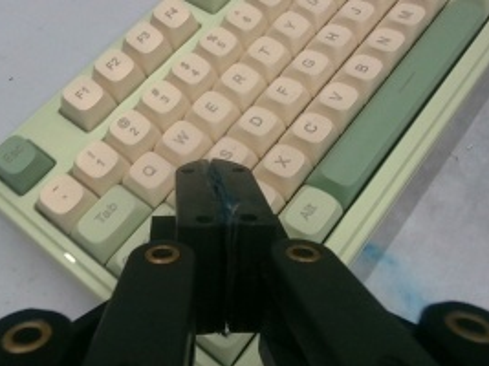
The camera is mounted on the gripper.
If a laser dot intended for the green space bar fell on the Ctrl key at (22, 163), would the dot be off to the left or right of where it should be?
=> Left
From the camera's view, the Ctrl key at (22, 163) is not on which side of the green space bar: right or left?
=> Right
